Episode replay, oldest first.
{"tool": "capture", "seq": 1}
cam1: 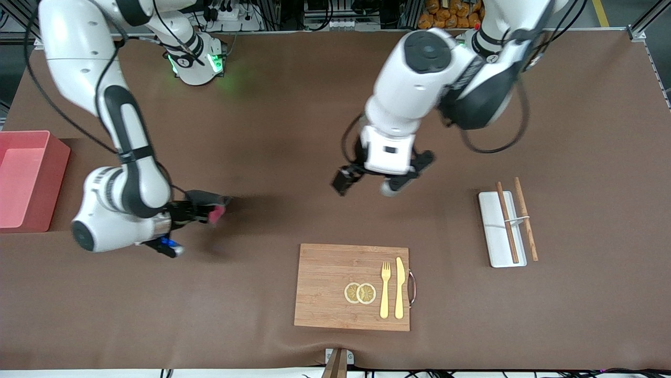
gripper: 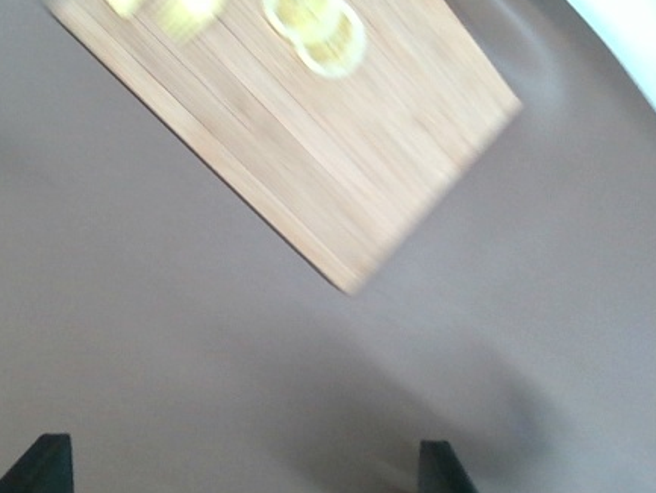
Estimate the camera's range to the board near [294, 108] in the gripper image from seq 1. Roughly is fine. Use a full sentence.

The board near [294, 108] in the gripper image from seq 1 has a depth from the camera of 48 cm.

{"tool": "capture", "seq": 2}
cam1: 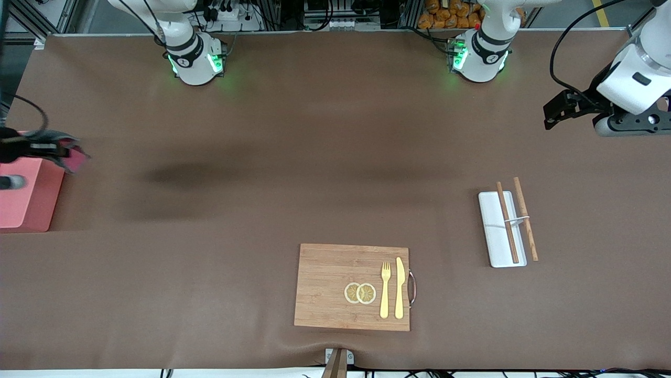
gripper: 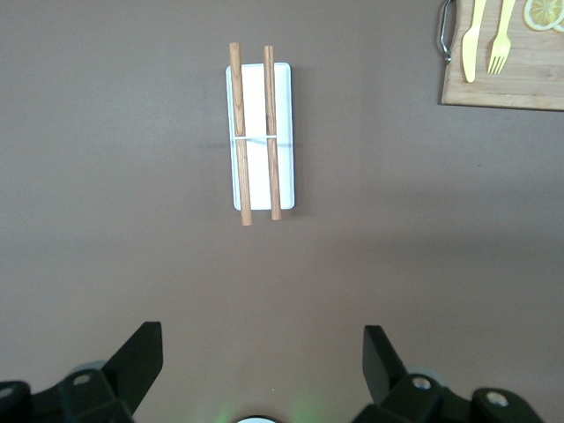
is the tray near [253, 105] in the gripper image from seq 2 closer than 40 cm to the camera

No

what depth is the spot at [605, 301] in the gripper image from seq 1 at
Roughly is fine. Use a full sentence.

Along the camera's viewing axis, the spot at [605, 301] in the gripper image from seq 1 is 65 cm out.

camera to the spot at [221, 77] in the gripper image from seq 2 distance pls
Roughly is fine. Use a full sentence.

The spot at [221, 77] in the gripper image from seq 2 has a depth from the camera of 57 cm.

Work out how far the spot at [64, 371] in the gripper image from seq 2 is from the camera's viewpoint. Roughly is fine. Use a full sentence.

The camera sees the spot at [64, 371] in the gripper image from seq 2 at a depth of 68 cm.

